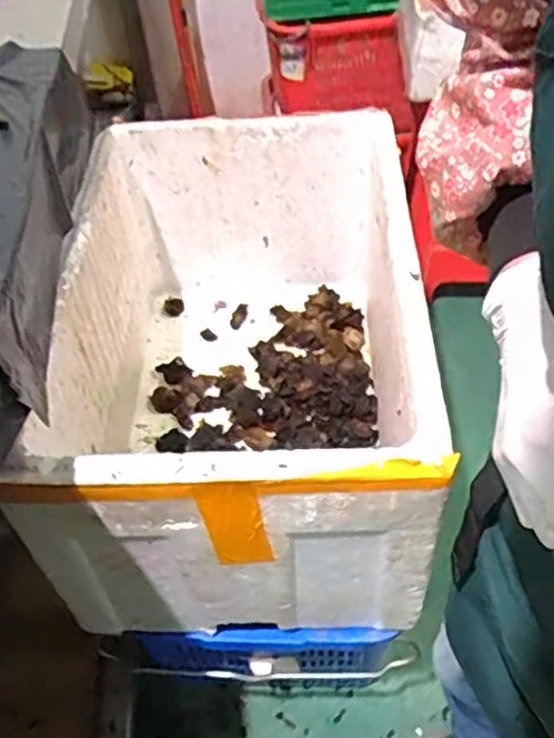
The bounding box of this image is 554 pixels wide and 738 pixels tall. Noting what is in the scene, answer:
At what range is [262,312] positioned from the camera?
1.25m

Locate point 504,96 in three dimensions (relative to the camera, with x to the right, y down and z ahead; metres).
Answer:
(0.122, -0.144, 0.386)

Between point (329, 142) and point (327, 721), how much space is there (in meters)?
0.89

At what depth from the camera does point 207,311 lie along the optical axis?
1278 millimetres

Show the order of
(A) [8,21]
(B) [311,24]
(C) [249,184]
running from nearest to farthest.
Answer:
(A) [8,21] → (C) [249,184] → (B) [311,24]

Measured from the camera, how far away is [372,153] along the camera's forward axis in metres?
1.05

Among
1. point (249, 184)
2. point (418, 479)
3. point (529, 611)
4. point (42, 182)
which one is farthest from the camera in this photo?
point (249, 184)

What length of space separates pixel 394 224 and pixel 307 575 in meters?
0.43

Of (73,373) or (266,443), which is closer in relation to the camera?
(73,373)

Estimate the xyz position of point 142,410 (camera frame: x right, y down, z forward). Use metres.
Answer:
(-0.210, 0.069, 1.103)

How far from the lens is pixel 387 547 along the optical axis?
722 millimetres

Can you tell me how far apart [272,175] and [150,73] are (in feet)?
3.47

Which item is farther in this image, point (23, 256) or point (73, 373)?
point (73, 373)

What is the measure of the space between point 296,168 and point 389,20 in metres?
0.68

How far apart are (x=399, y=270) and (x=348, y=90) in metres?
0.99

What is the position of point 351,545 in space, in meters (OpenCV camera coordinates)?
(0.079, 0.187, 0.721)

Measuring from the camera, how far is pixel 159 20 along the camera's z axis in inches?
74.10

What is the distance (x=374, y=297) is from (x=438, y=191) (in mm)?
853

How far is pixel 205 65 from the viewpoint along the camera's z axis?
2007mm

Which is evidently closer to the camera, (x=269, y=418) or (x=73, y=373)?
(x=73, y=373)

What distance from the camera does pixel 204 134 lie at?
3.499ft

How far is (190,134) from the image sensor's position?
1.07 m

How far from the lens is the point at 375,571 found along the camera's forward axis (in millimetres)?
759
